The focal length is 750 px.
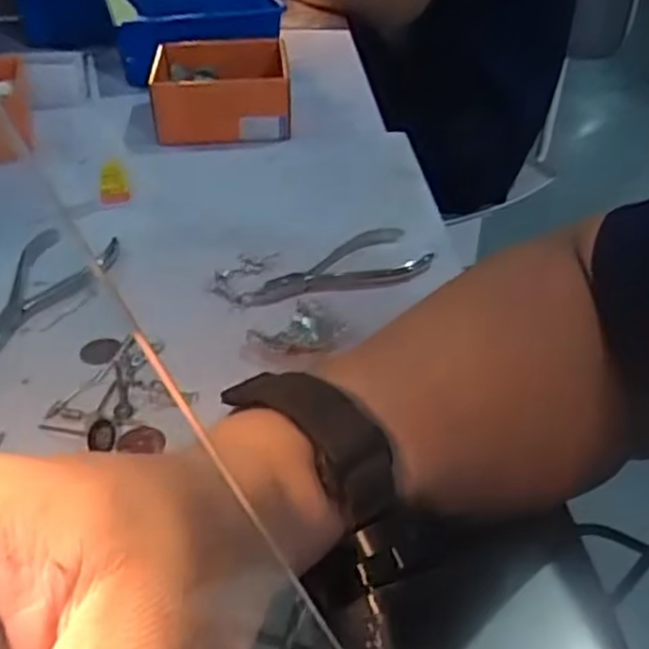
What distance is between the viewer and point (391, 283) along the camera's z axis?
1.573 feet

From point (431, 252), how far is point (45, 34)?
707 mm

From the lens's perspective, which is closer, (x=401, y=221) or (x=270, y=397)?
(x=270, y=397)

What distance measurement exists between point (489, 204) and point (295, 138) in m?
0.70

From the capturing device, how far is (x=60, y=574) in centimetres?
15.2

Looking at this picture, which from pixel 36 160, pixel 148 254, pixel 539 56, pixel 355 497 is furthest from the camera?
pixel 539 56

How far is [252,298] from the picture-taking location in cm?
46.1

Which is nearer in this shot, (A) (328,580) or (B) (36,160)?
(A) (328,580)

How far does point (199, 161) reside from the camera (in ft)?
2.09

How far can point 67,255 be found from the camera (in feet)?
1.61

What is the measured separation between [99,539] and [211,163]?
511mm

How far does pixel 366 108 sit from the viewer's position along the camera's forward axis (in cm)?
73.6

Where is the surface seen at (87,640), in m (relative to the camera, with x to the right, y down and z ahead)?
(-0.048, 0.064, 0.148)

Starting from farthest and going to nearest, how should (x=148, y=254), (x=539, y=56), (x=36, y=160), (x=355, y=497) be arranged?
(x=539, y=56), (x=36, y=160), (x=148, y=254), (x=355, y=497)

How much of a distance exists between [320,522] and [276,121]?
0.51 meters

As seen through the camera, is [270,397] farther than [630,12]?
No

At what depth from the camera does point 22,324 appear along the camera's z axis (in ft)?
1.43

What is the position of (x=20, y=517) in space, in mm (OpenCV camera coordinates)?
(-62, 40, 151)

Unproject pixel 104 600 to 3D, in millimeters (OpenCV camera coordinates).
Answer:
(-45, 57, 152)

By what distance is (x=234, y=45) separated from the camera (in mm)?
746

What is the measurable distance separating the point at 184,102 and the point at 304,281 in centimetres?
26.9

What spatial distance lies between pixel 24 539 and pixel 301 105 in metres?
0.64

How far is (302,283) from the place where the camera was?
470 mm
